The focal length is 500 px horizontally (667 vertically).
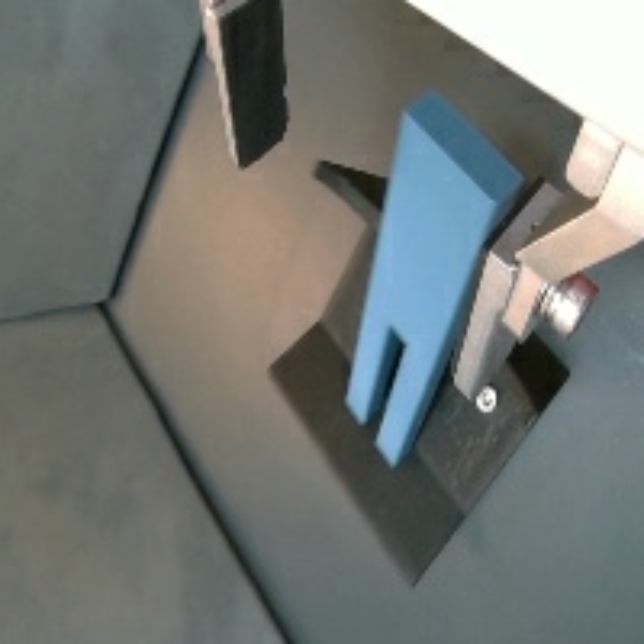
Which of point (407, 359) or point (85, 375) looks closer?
point (407, 359)

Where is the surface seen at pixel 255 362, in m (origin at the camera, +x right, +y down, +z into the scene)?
(-0.046, 0.021, 0.349)

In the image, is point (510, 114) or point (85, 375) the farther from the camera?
point (85, 375)

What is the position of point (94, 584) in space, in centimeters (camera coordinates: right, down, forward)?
(-16.2, 14.1, 35.7)

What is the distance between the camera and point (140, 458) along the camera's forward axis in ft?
1.279

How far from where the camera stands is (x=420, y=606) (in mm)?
289

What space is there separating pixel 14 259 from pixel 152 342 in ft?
0.416

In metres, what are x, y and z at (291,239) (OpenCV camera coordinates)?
(-0.020, -0.040, 0.326)

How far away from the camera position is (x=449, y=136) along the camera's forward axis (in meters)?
0.160

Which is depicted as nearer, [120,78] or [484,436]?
[484,436]

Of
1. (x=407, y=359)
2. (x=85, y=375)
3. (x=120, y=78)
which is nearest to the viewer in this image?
(x=407, y=359)

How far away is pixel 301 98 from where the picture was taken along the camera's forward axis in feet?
1.032

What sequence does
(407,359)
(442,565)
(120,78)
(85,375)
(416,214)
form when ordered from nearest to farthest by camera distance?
1. (416,214)
2. (407,359)
3. (442,565)
4. (120,78)
5. (85,375)

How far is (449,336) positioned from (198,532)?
0.817 feet

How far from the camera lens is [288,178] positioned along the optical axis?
324 mm

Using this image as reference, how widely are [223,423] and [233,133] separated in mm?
239

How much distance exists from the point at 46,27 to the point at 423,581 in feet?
1.202

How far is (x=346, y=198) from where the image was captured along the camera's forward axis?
0.741ft

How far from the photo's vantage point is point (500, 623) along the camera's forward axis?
263 millimetres

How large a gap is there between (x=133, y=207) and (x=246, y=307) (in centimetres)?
12.4

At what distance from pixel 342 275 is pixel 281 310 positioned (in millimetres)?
55

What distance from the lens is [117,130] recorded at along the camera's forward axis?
14.79 inches

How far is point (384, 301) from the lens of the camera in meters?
0.217
